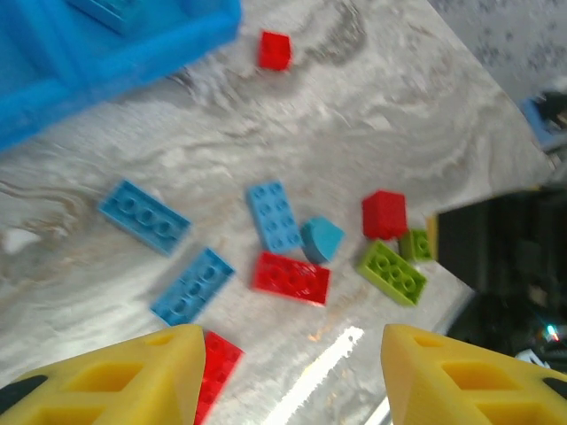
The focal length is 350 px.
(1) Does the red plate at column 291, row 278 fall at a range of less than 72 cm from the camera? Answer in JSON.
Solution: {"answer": true}
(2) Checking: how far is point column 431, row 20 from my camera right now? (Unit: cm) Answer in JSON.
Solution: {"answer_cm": 49.4}
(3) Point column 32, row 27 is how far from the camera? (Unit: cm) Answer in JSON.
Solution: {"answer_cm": 22.1}
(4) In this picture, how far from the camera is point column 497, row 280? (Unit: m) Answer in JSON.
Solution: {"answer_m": 0.210}
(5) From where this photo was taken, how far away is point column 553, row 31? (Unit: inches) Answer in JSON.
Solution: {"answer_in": 19.0}
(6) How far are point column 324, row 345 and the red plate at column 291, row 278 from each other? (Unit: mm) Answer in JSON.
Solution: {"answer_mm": 70}
